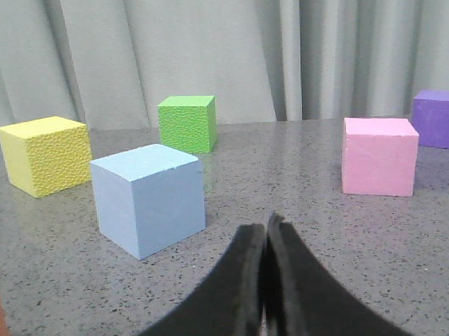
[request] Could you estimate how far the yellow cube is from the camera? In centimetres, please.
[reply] 39.3 centimeters.
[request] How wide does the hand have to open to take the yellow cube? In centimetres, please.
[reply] 8.5 centimeters.
